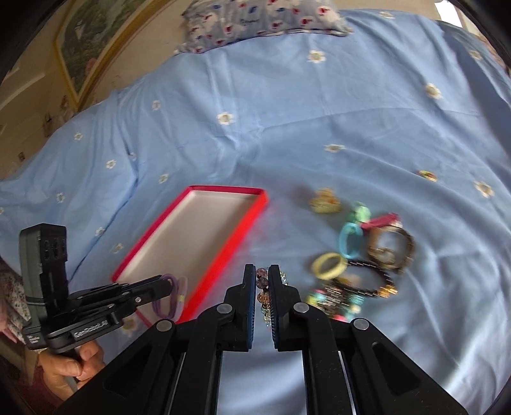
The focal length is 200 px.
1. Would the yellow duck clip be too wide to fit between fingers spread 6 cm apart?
no
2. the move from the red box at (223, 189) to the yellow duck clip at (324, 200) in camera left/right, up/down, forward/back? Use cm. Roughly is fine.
right: 17 cm / down: 3 cm / back: 13 cm
